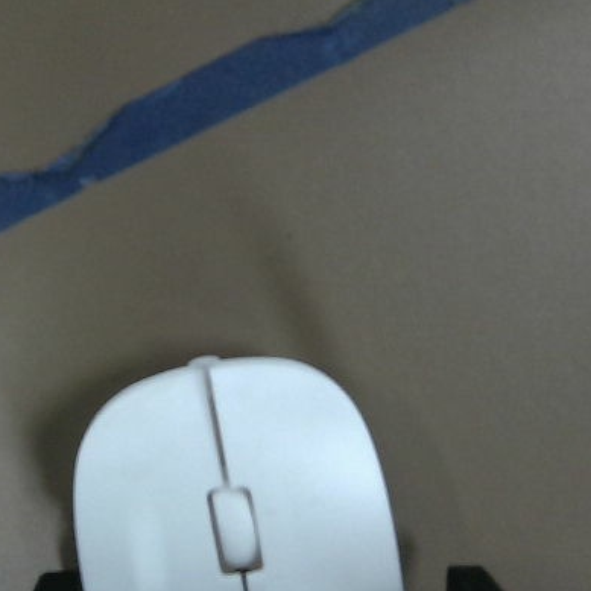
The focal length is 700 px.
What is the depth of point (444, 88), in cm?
12.6
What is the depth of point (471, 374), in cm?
14.2
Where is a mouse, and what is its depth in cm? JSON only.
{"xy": [236, 535], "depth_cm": 12.4}
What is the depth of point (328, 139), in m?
0.127
